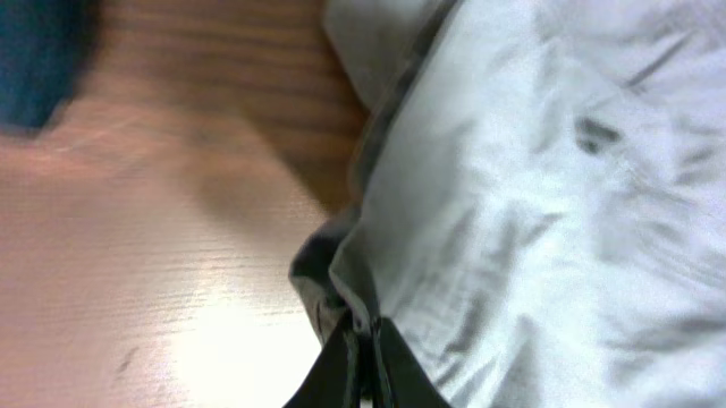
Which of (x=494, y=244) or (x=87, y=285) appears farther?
(x=494, y=244)

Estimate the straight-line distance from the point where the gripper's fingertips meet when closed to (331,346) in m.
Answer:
0.02

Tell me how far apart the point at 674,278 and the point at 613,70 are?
14.8 centimetres

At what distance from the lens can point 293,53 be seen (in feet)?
0.57

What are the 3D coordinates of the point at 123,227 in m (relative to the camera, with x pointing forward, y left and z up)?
(0.162, 0.108, -0.010)

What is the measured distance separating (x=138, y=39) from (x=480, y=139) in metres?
0.17

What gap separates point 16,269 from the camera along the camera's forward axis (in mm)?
152

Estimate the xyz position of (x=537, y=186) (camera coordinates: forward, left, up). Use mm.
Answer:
(216, -101, 11)

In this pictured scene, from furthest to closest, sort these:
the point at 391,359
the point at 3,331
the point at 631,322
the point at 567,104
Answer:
the point at 631,322 > the point at 567,104 > the point at 3,331 > the point at 391,359

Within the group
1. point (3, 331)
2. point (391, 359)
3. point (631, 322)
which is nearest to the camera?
point (391, 359)

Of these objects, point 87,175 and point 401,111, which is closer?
point 87,175

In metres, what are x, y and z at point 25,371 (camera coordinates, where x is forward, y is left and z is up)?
(0.157, 0.146, -0.071)

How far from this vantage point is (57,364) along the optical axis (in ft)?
0.52

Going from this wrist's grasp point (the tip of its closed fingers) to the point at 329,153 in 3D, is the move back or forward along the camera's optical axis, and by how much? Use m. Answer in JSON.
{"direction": "forward", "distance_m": 0.089}

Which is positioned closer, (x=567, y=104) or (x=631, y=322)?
(x=567, y=104)

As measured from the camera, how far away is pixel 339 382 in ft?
0.20

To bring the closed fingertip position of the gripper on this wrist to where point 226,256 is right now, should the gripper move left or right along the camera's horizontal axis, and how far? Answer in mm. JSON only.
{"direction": "left", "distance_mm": 66}

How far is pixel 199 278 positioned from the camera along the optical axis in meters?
0.17

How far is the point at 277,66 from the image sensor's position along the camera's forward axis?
17.4 centimetres

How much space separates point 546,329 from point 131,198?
239mm

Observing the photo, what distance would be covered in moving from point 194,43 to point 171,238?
8.8cm

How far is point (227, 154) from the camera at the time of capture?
0.562 feet

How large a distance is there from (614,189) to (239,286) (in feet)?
0.75

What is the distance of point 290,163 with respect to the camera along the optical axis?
7.07 inches

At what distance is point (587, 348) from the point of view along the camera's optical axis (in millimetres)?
236

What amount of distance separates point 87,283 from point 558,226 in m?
0.25

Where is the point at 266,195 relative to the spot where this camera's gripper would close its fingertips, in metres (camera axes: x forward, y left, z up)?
(0.082, 0.047, 0.038)
